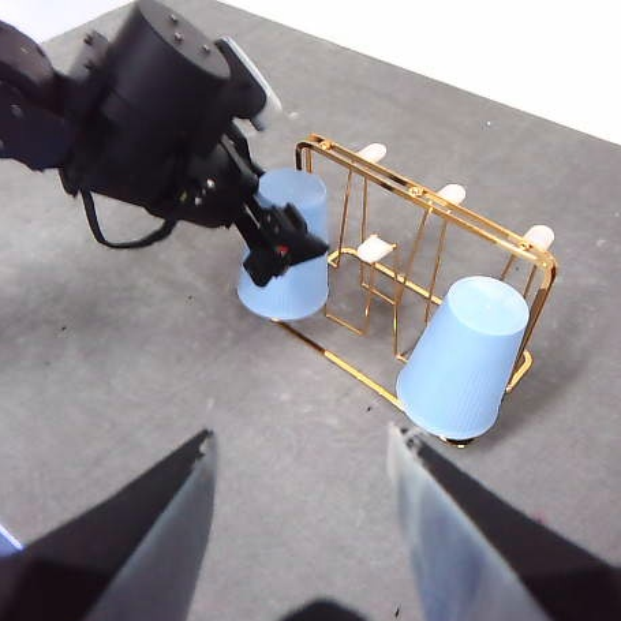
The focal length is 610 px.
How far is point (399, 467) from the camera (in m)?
0.125
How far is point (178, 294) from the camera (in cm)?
61.3
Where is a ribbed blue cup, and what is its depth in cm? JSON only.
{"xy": [451, 382], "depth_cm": 43.7}
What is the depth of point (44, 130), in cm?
34.4
